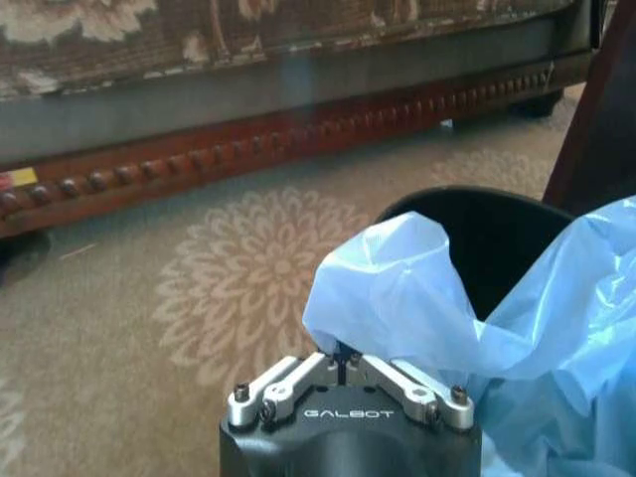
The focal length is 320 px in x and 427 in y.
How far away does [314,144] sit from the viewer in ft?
2.331

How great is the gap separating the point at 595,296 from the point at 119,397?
0.517m

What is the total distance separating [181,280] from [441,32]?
629 millimetres

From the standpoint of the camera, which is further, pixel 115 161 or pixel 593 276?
pixel 115 161

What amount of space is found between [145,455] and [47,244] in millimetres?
448

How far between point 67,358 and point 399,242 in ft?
1.732

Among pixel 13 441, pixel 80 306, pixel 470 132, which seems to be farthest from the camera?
pixel 470 132

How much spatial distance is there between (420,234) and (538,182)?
86.4 cm

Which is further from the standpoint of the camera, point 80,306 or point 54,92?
point 80,306

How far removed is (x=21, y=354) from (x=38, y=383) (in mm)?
61

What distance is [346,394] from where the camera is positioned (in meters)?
0.135

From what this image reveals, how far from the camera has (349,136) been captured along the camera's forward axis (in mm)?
745

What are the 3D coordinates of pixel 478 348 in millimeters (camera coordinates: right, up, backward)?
(80, -42, -168)

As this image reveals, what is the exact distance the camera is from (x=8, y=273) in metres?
0.577

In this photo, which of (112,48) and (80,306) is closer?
(112,48)

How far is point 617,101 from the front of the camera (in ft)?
1.627

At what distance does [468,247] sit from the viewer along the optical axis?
300 millimetres

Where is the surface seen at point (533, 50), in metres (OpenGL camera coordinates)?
(0.617, 0.423, -0.954)

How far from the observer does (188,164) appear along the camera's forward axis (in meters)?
0.598

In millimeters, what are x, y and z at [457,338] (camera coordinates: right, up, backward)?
(70, -38, -170)

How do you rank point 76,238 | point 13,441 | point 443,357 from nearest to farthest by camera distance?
point 443,357 → point 13,441 → point 76,238

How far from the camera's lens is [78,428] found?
15.99 inches

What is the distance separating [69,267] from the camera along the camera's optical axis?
0.591m
